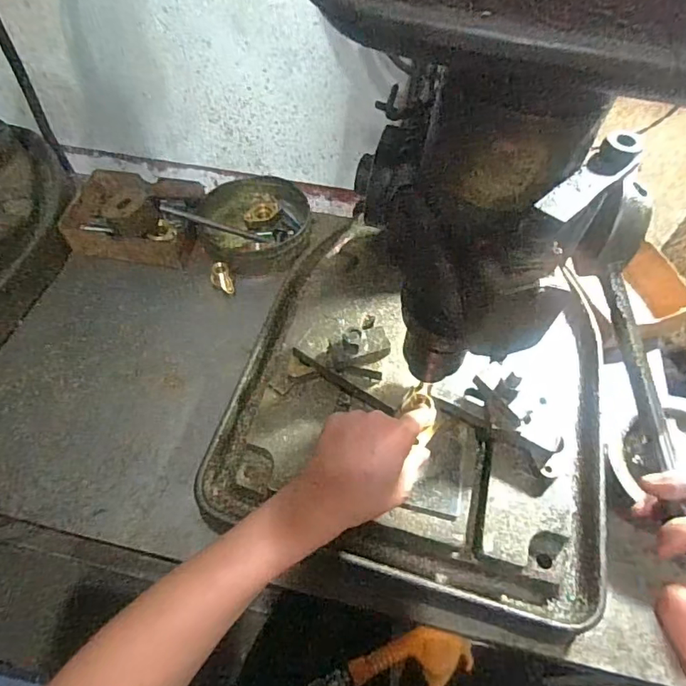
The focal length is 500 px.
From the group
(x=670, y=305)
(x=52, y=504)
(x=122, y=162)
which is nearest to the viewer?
(x=52, y=504)

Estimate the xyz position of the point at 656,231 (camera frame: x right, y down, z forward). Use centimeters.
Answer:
(62.0, -22.3, 101.7)

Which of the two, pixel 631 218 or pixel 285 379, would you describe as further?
pixel 285 379

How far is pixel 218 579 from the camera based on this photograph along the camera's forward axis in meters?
0.332

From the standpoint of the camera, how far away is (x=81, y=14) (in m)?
1.181

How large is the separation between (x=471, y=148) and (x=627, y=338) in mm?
166

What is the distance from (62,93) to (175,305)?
111.8 centimetres

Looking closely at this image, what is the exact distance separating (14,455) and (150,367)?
0.173m

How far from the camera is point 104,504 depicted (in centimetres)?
51.2

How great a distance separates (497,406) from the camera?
45.0 centimetres

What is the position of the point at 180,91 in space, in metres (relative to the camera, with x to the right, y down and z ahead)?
(-0.435, -0.666, 1.288)

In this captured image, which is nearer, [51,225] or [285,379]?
[285,379]

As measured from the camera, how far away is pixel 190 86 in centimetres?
126.3

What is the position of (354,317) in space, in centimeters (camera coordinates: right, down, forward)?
(1.1, -2.9, 56.4)

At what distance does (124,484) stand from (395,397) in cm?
30.3

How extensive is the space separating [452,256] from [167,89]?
51.74 inches

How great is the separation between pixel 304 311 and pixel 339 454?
9.06 inches

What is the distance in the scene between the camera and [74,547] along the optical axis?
1017 mm

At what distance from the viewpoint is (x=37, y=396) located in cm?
58.8

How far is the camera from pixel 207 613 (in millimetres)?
325

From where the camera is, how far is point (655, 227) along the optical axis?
101.0 cm

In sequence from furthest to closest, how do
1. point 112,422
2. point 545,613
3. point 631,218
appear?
1. point 112,422
2. point 545,613
3. point 631,218

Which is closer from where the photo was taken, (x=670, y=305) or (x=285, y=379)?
(x=285, y=379)
